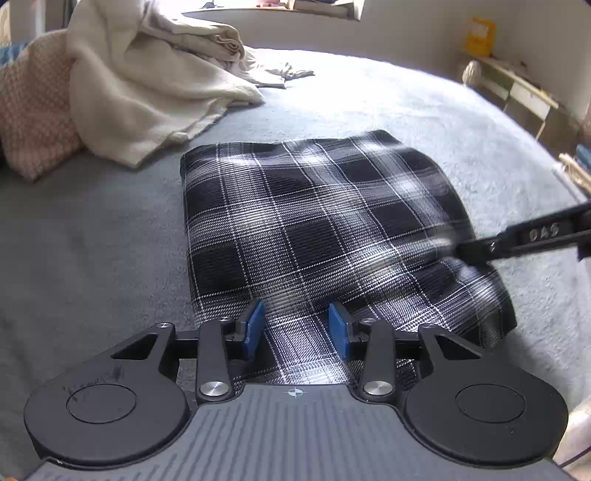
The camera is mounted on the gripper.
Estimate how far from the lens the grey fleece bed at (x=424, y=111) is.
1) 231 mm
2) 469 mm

2

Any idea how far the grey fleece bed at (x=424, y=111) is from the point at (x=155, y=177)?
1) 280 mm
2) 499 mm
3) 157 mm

2

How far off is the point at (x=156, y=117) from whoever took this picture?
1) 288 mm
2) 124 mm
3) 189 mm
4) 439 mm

1

